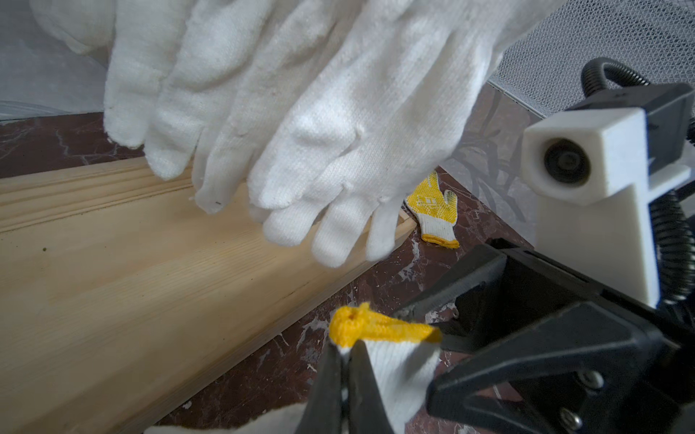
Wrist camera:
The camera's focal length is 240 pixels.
camera-to-surface at (x=408, y=179) distance: 5.2 in
camera-to-surface at (x=313, y=54) distance: 4.9 in
camera-to-surface at (x=415, y=154) distance: 4.7 in
camera-to-surface at (x=455, y=198) distance: 21.5 in
camera-to-surface at (x=427, y=26) distance: 3.7 in
camera-to-surface at (x=544, y=287) distance: 5.0 in
